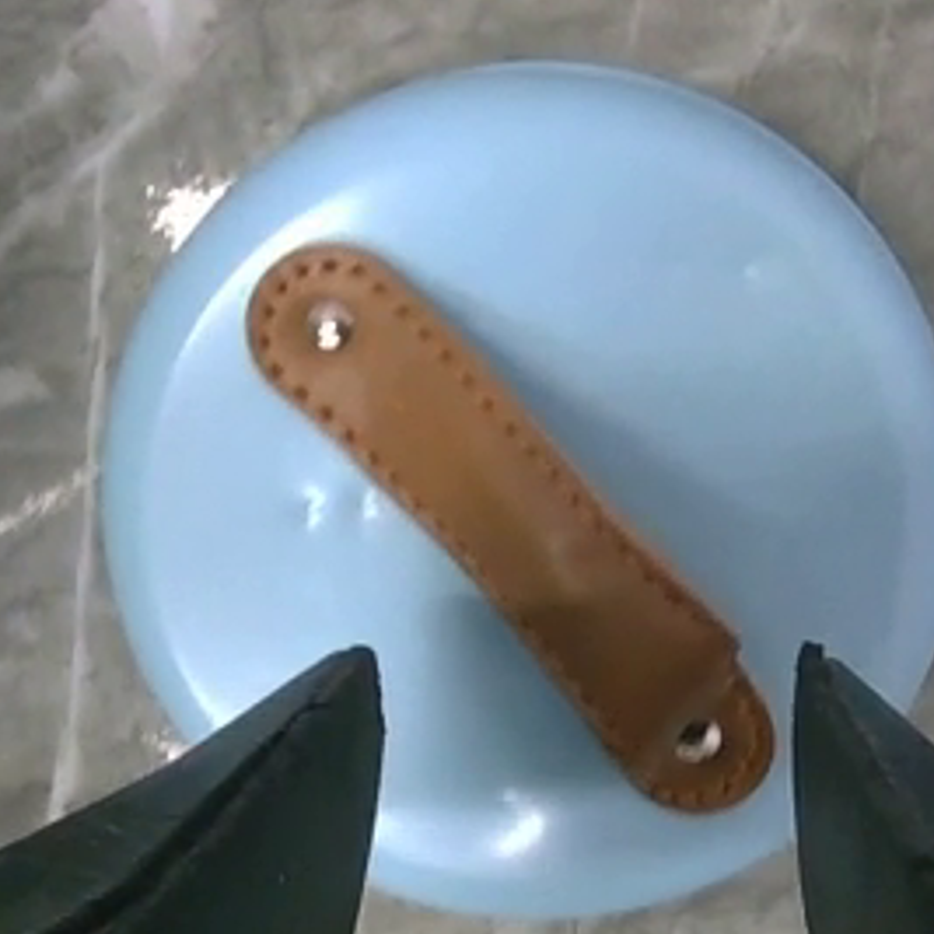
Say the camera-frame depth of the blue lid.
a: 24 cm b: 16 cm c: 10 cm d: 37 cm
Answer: b
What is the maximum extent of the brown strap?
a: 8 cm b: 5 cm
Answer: a
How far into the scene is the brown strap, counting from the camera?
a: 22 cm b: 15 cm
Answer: b
